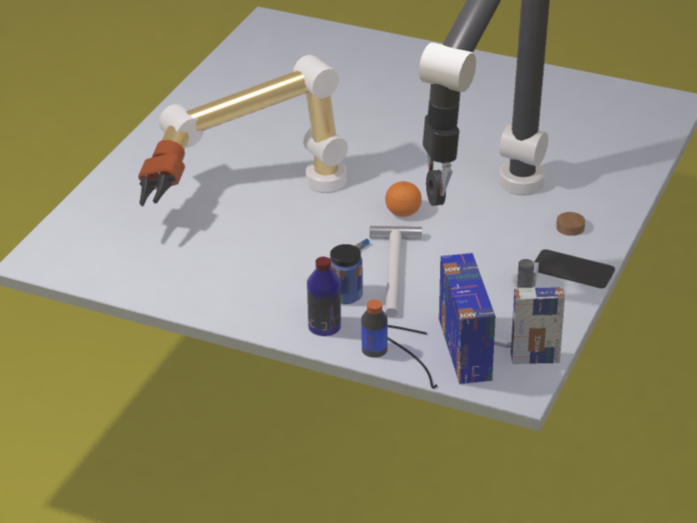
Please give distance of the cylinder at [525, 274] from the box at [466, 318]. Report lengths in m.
0.32 m.
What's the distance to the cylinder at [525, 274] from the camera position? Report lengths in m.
3.50 m.
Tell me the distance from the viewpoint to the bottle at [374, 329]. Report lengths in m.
3.34 m.
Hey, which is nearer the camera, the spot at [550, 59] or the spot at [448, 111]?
The spot at [448, 111].
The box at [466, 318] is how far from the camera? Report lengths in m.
3.22 m.
